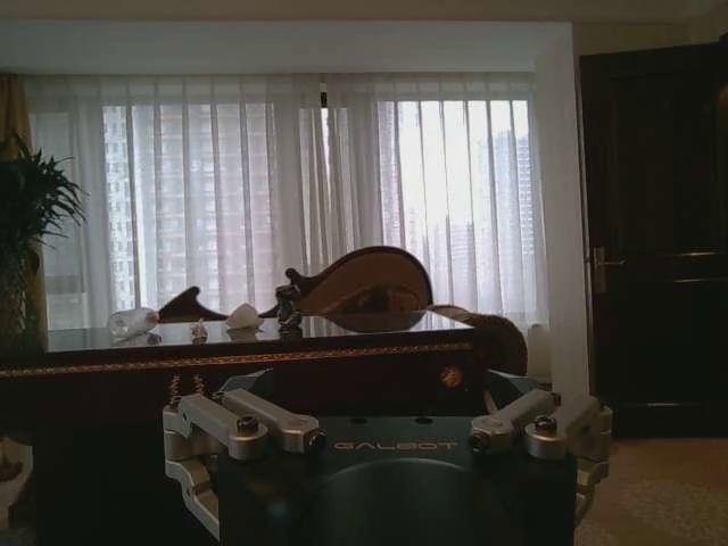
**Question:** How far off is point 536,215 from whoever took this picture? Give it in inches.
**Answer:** I'd estimate 131.0 in.

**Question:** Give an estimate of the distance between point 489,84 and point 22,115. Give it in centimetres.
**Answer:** I'd say 321.5 cm.

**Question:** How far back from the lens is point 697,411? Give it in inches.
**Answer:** Point 697,411 sits about 89.8 in away.

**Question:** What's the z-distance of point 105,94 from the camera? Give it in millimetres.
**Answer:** Depth: 3009 mm.

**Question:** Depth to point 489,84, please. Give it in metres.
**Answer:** Around 3.299 m.

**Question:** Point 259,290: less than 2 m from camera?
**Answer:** no

